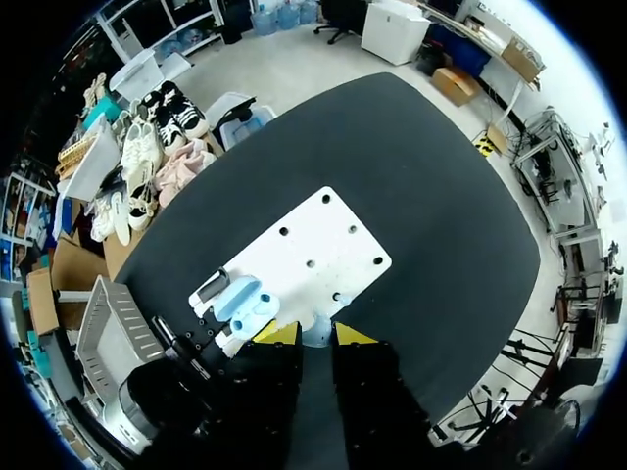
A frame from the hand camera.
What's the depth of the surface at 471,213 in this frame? 32.3 cm.
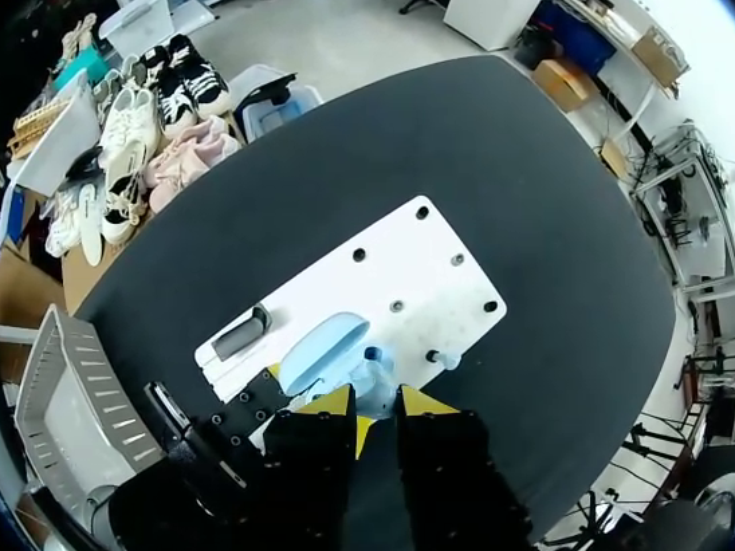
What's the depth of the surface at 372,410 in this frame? 10.6 cm.
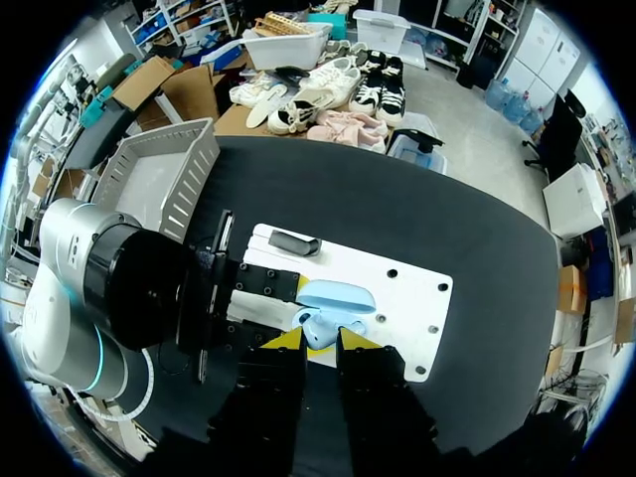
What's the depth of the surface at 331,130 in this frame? 55.3 cm.
